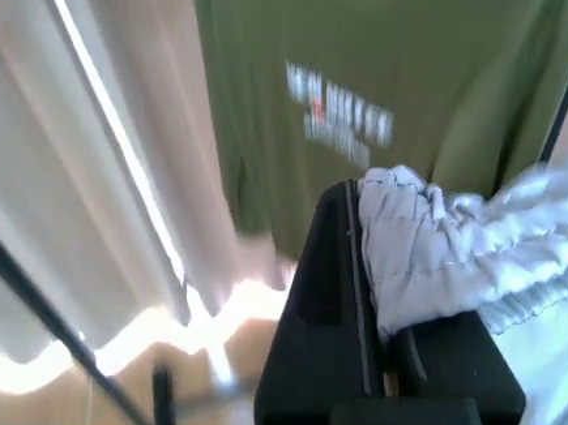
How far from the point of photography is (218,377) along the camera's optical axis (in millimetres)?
1026

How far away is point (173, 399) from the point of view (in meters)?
1.00

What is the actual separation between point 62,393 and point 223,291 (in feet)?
1.47

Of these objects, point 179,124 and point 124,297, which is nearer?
point 179,124

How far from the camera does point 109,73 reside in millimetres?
626

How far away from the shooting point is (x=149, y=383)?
40.48 inches

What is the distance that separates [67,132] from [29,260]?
29.4 centimetres

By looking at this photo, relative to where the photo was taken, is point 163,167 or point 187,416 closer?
point 163,167

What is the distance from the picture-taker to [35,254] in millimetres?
816

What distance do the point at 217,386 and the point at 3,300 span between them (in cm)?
47.2

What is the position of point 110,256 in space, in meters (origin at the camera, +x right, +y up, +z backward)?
(-0.330, -0.084, -0.856)

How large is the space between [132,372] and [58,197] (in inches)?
20.18

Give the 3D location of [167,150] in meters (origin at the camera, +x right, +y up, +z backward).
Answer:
(-0.189, 0.103, -0.728)

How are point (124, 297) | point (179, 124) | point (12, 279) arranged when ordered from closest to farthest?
point (12, 279) < point (179, 124) < point (124, 297)

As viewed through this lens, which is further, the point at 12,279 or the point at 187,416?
the point at 187,416

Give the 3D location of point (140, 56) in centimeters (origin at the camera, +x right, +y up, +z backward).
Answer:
(-19.9, 22.0, -62.1)

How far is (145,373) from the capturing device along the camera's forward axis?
1.05 meters

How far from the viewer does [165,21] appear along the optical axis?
596 millimetres

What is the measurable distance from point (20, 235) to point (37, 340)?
1.071 feet

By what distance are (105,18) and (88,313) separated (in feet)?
2.07

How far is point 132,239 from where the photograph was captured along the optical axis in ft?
2.72

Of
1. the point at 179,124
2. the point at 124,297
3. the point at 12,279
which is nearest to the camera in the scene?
the point at 12,279

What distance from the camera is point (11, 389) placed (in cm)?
106.8
